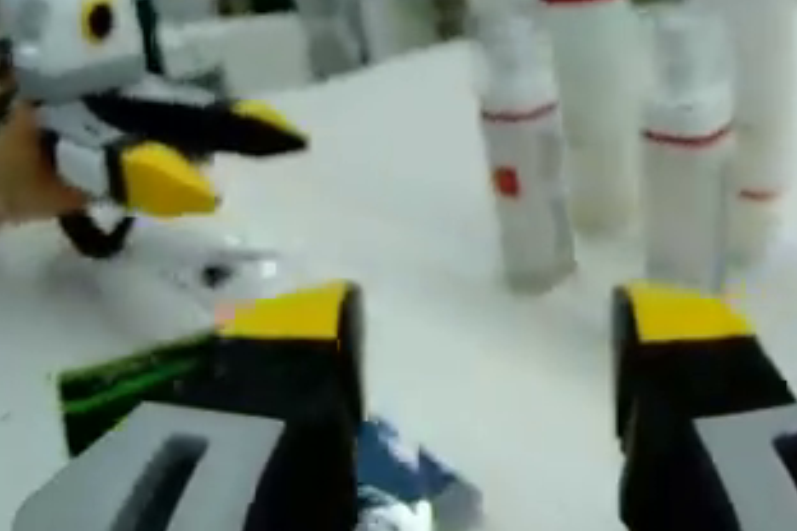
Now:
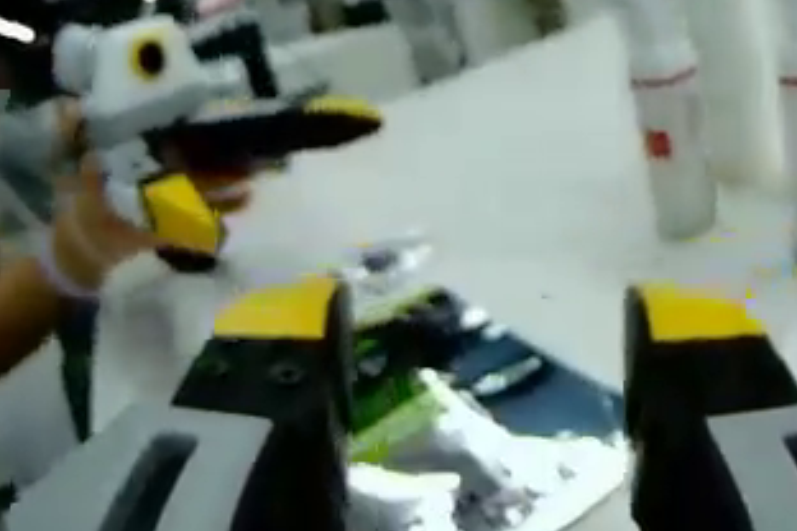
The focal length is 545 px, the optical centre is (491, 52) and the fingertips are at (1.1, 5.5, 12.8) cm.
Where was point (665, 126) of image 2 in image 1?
[515, 164]
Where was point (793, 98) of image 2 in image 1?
[655, 152]
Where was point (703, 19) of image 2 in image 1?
[575, 50]
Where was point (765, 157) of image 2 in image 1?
[627, 207]
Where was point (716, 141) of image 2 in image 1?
[577, 184]
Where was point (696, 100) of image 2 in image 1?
[553, 139]
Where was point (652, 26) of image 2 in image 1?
[515, 54]
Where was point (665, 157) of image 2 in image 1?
[513, 196]
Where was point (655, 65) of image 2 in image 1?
[511, 97]
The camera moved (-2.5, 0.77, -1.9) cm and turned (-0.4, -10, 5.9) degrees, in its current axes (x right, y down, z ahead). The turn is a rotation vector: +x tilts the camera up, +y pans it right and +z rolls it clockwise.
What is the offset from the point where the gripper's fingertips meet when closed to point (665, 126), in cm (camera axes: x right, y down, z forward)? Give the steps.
Match in image 1: (515, 164)
Lens distortion: too large to triangulate
Depth by eye ≈ 22.9 cm
Right of the camera ≈ 7.6 cm
Down from the camera ≈ 3.2 cm
From the fingertips = (right, down, depth) - fingertips = (7.6, 3.2, 22.9) - (1.1, 5.5, 12.8) = (6.5, -2.3, 10.1) cm
Is that point where the fingertips would close? no
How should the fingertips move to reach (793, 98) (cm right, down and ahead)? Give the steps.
Match in image 1: (655, 152)
Lens distortion: noticeable, but triangulation still works here
Corrected for the turn = (655, 152) rotated by (0.4, 10, -5.9) degrees = (776, 132)
Parallax in y = 132 - 98 = 34 px
Pixels from centre = 132 - 52 = 80 px
Depth = (focal length × move down - pixels from centre × move ahead) / parallax = (545 × 0.77 - 80 × (-1.9)) / 34 = (419.65 - (-152)) / 34 = 571.65 / 34 = 16.8 cm
Right of the camera ≈ 10.5 cm
Down from the camera ≈ 1.6 cm
From the fingertips = (right, down, depth) - fingertips = (10.5, 1.6, 16.8) - (1.1, 5.5, 12.8) = (9.4, -3.9, 4.0) cm
Is that point where the fingertips would close? no
